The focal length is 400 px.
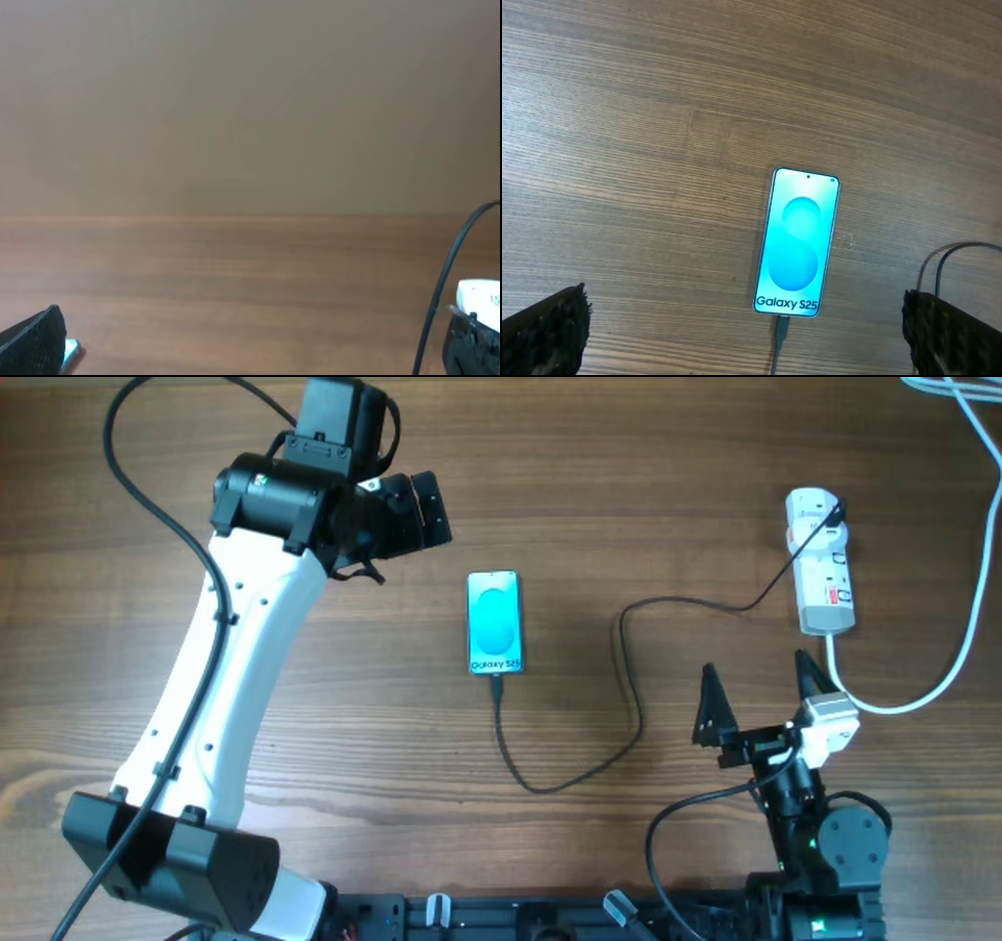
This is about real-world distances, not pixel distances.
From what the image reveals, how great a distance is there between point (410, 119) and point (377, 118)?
0.152ft

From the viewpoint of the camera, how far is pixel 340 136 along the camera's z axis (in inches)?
23.51

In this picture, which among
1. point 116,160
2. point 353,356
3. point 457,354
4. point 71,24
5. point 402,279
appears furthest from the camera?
point 116,160

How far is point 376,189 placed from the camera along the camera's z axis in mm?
616

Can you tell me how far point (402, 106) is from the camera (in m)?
0.564

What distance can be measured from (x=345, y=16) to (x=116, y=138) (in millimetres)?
409

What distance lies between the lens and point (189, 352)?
382 mm

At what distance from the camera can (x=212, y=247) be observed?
0.579m

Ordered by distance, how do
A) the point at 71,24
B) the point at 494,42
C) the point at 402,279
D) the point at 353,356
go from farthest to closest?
the point at 71,24 > the point at 494,42 > the point at 402,279 > the point at 353,356

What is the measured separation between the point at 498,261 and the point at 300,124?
32.1cm

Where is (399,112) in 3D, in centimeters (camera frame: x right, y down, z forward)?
(21.8, -10.9, 56.8)

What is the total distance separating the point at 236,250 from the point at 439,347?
11.38 inches

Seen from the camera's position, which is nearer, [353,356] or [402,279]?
[353,356]

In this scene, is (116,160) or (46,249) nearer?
(46,249)

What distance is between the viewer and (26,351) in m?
0.079

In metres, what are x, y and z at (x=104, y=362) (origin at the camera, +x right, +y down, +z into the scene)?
(-0.139, 0.168, 0.379)

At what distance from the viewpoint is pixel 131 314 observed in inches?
17.59

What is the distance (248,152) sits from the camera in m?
0.634

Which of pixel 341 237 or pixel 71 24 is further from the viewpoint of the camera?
pixel 71 24

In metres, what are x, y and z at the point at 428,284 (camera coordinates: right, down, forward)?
(0.205, 0.112, 0.448)

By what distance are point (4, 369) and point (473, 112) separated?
615mm

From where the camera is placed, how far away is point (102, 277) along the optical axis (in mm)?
527

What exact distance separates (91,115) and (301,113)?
35.1 cm
